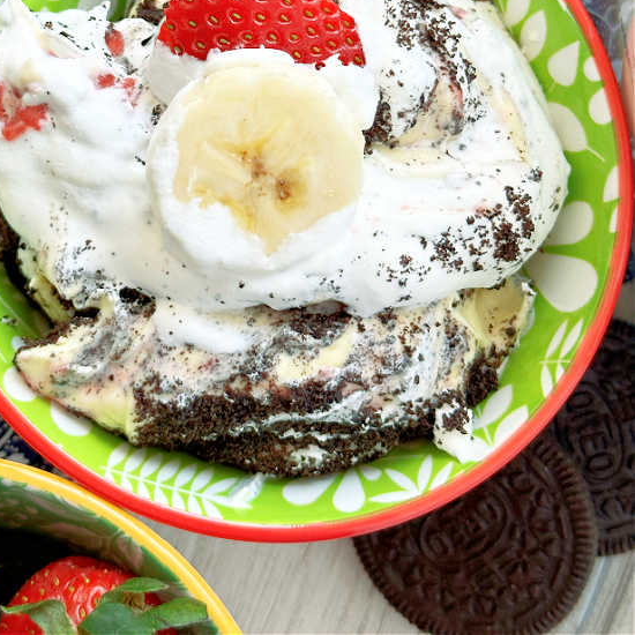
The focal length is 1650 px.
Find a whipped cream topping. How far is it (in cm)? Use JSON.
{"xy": [413, 174], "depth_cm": 29.7}
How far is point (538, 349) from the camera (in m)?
0.305
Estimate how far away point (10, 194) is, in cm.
29.8
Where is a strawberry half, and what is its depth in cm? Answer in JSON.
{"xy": [255, 6], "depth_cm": 28.3}
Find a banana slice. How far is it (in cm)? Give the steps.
Position in the image: (256, 165)
Edge pixels: (169, 234), (337, 98)
Span in the image = sqrt((337 - 169)^2 + (234 - 98)^2) = 216 px
True span: about 3.6 cm
Distance = focal length * true span / span in the image = 1650 * 3.6 / 216 = 27.5 cm
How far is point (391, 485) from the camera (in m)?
0.295
